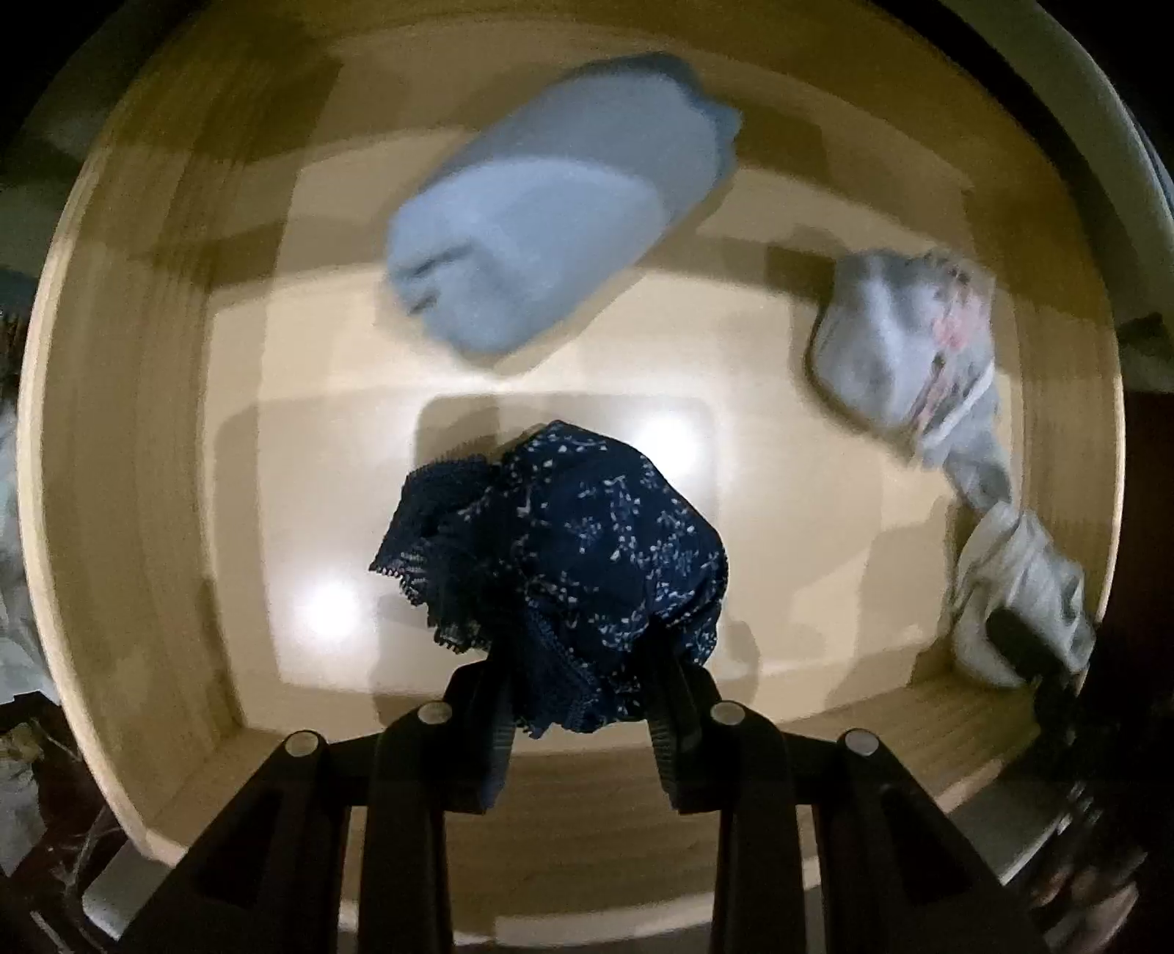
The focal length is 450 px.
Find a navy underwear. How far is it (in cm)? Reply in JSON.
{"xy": [588, 573], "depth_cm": 9.1}
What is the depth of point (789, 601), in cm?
13.5
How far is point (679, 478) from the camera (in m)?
0.124
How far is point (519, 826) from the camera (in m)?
0.105
